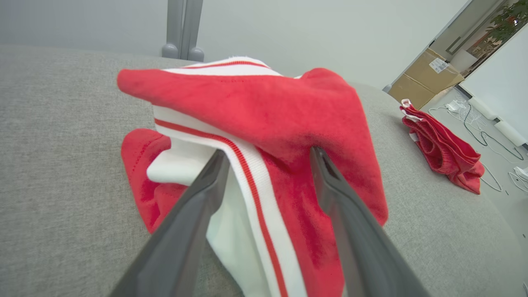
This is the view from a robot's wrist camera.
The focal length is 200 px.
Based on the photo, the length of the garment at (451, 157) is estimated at 16.8 cm.
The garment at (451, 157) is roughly 6.2 cm across.
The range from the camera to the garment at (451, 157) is 30.9 cm.
